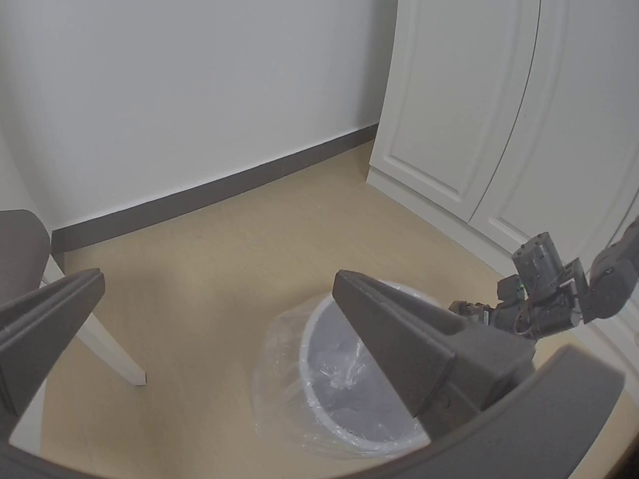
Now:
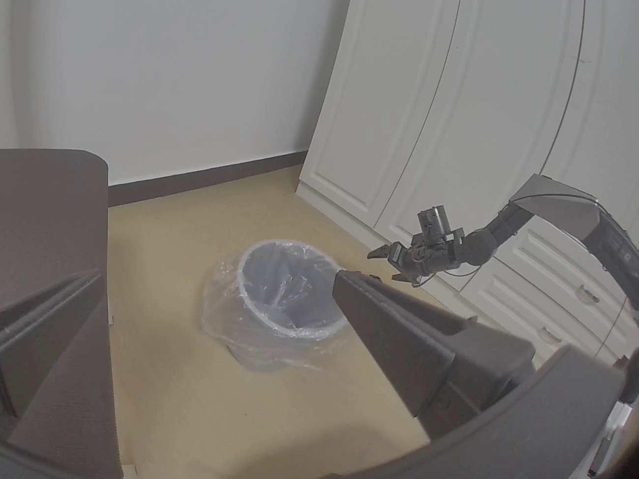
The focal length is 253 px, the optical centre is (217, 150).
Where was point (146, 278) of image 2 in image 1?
[185, 319]
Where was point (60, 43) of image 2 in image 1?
[38, 48]
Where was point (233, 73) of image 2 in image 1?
[269, 44]
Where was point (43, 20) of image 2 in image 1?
[11, 25]
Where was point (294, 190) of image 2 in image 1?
[364, 178]
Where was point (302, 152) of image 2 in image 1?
[370, 127]
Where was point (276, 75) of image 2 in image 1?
[325, 39]
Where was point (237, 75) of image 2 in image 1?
[275, 45]
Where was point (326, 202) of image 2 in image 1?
[405, 191]
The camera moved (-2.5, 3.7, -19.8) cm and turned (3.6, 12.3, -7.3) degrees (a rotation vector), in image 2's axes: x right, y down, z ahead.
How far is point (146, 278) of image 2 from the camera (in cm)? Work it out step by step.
Same point in image 1: (185, 319)
Lens distortion: too large to triangulate
Estimated depth ≈ 64.2 cm
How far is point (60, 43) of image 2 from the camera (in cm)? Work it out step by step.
Same point in image 1: (38, 48)
Lens distortion: too large to triangulate
Estimated depth ≈ 56.6 cm
